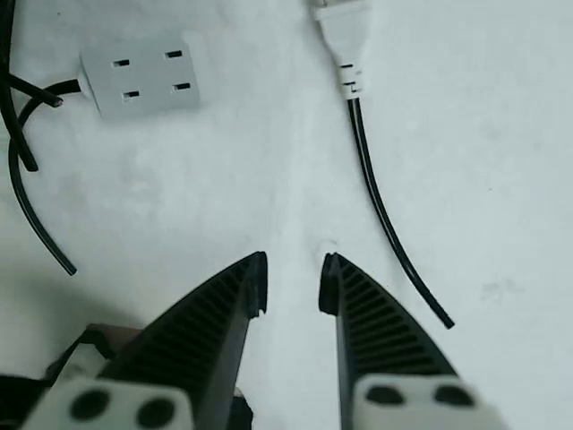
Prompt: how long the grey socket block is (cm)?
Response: Around 4.3 cm, longest side.

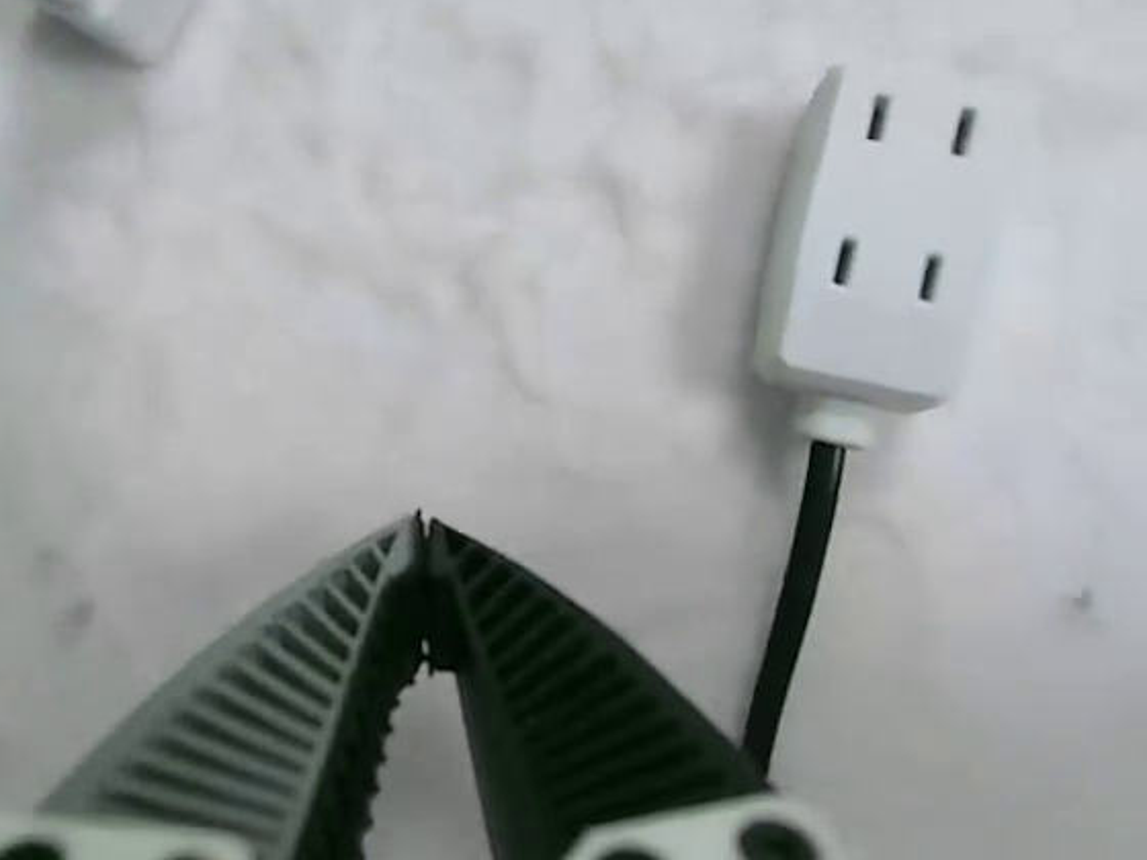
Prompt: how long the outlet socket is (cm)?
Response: Around 4.0 cm, longest side.

